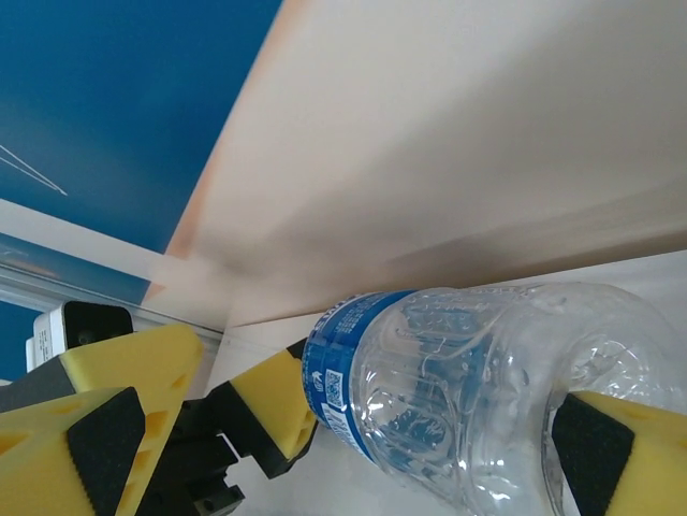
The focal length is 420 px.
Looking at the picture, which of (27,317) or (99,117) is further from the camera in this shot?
(27,317)

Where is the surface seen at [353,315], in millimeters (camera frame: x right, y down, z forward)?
(4, 21, 155)

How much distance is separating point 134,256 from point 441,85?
11.83 inches

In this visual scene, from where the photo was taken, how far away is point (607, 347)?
0.100 meters

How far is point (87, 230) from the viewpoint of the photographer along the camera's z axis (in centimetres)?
29.0

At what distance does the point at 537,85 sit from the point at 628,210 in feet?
0.184

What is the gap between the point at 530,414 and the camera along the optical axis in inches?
3.68

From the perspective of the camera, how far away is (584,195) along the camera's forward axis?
11.9cm

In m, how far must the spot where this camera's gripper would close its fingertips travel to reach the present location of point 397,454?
0.035

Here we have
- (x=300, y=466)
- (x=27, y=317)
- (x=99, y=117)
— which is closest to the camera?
(x=99, y=117)

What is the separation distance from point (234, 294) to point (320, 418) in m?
0.227

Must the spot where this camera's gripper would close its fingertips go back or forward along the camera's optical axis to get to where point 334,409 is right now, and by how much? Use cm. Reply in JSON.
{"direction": "forward", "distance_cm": 4.8}

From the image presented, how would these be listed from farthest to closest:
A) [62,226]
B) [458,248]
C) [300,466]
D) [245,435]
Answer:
[62,226], [300,466], [245,435], [458,248]

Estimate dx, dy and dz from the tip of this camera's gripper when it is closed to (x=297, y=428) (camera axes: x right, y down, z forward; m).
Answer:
(-0.025, 0.060, 0.138)

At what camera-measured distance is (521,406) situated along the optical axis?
0.094 metres

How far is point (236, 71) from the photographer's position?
10.8 cm

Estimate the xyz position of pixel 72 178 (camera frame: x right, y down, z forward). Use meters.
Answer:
(-0.134, -0.039, 0.208)

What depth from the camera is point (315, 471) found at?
0.257m

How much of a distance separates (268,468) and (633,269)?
201mm

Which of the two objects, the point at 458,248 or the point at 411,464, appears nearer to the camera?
the point at 411,464

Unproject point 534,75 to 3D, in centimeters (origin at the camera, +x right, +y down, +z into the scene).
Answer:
(4.0, -3.8, 8.7)

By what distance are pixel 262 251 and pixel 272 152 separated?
0.107m

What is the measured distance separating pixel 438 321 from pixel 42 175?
21.1 centimetres

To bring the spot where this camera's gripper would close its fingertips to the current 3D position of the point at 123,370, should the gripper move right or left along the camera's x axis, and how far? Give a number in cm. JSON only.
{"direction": "left", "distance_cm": 7.3}

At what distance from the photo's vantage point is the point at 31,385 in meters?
0.140

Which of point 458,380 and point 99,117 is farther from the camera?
point 99,117

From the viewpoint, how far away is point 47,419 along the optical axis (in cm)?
7.4
